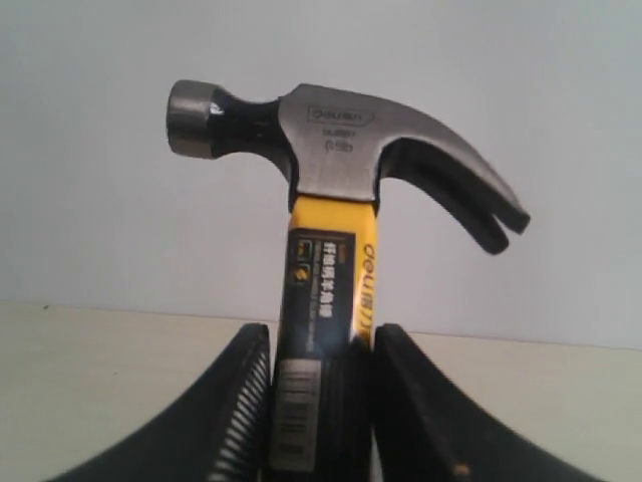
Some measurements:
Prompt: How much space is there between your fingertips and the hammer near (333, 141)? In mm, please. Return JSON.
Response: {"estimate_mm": 53}

